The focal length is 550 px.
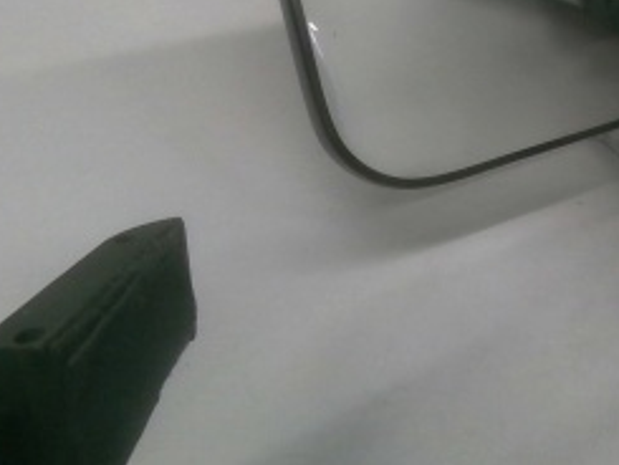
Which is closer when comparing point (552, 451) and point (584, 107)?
point (552, 451)

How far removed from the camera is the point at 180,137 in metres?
0.23

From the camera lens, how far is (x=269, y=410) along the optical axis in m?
0.15

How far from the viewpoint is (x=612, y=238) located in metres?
0.19

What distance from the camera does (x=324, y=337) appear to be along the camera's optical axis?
0.17 meters

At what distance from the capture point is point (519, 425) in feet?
0.48

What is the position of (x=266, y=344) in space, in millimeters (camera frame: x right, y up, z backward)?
(-12, -33, -167)

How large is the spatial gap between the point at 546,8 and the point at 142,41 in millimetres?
192

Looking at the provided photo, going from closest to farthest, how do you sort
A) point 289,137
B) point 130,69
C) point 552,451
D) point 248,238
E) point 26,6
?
point 552,451
point 248,238
point 289,137
point 130,69
point 26,6

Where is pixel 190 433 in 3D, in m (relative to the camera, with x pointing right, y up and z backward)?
(-0.030, -0.052, -0.150)

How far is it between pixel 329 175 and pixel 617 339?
0.12m

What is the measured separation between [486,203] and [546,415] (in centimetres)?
8.2

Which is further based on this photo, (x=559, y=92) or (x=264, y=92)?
(x=264, y=92)

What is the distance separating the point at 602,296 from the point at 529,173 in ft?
0.20

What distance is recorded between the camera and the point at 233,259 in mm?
188

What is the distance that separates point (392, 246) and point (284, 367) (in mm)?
57

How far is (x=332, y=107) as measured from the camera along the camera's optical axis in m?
0.15

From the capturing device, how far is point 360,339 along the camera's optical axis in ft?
0.55

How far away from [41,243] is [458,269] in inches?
5.50

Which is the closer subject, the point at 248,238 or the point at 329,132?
the point at 329,132

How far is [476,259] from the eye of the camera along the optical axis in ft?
0.61

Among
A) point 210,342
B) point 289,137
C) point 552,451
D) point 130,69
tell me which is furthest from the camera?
point 130,69

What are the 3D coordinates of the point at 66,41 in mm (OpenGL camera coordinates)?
(-116, 92, -276)
